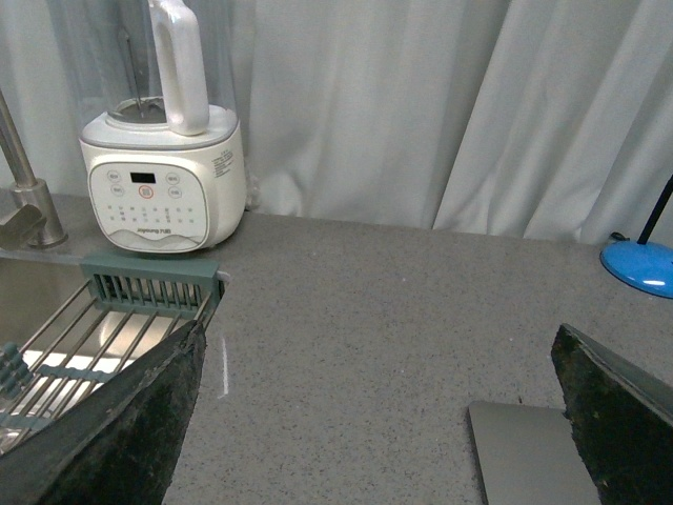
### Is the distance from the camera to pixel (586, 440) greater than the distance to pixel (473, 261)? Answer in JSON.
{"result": false}

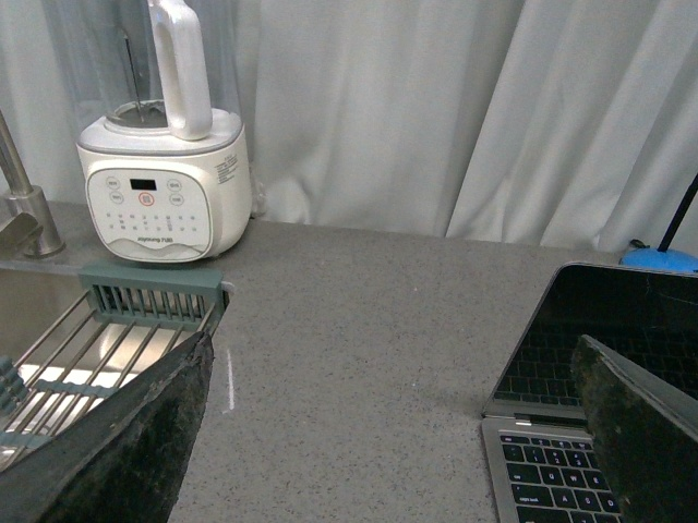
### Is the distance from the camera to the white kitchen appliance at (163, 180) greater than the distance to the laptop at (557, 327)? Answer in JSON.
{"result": true}

